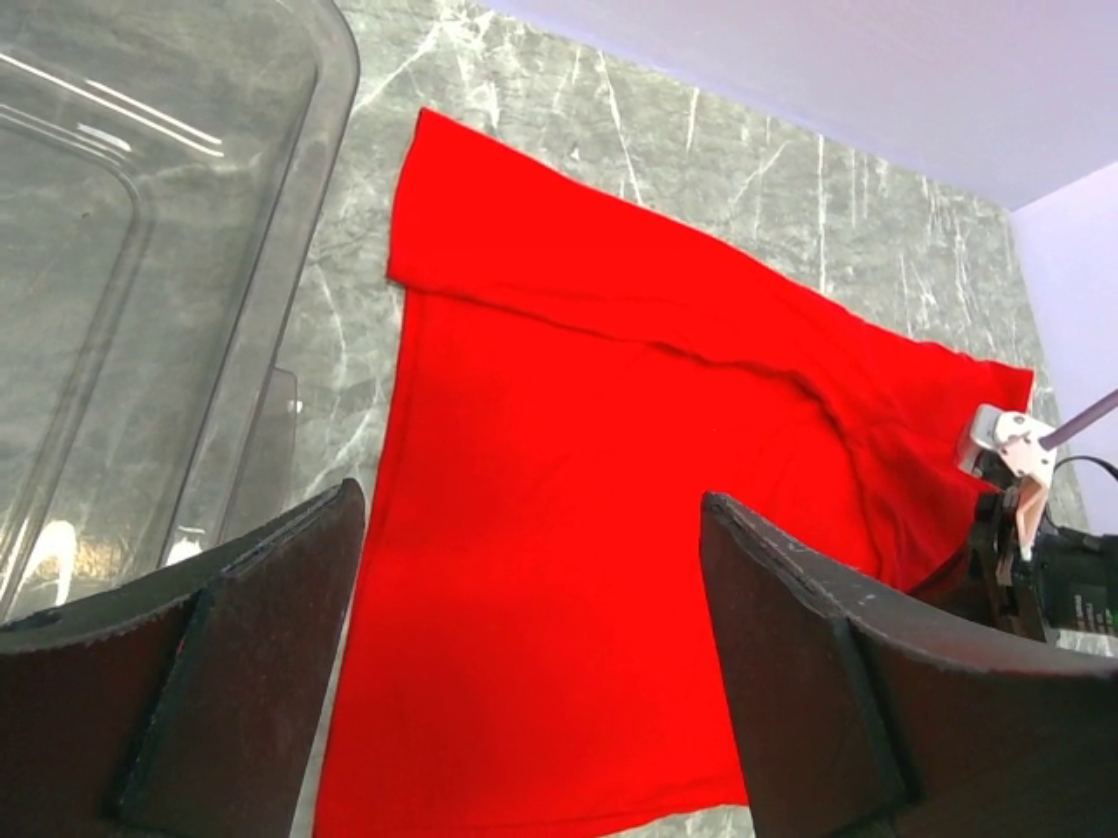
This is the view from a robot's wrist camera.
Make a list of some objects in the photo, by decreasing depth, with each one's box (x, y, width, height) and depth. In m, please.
1. red cloth: [316, 112, 716, 726], 0.348 m
2. clear plastic bin: [0, 0, 358, 622], 0.313 m

